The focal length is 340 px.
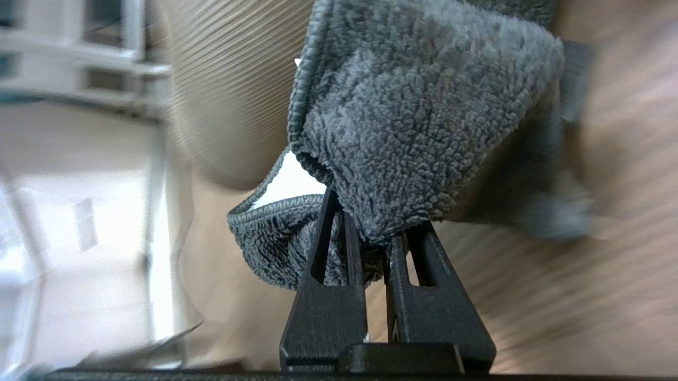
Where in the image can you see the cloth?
(424, 116)

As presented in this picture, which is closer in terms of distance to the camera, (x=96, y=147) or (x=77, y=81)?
(x=77, y=81)

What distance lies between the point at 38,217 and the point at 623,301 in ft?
7.657

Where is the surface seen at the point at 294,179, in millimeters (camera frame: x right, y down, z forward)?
(-16, -4, 118)

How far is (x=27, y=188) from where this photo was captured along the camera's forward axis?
5.437ft

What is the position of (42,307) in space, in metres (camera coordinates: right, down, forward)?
(-1.612, 0.633, 1.826)

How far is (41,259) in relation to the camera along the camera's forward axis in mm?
1877

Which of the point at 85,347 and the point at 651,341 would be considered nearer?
the point at 651,341

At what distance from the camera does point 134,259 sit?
2.047m

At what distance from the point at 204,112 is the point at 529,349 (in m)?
0.248

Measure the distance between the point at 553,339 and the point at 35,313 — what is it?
2.446 meters

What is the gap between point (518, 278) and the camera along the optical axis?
16.5 centimetres

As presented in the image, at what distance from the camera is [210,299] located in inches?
28.93

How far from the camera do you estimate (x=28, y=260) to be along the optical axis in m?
1.859

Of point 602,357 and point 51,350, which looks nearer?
point 602,357

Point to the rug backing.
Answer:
(233, 106)

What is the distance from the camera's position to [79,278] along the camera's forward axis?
196.4 cm

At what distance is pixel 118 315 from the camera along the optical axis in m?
1.935

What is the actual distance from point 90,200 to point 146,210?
0.881 feet
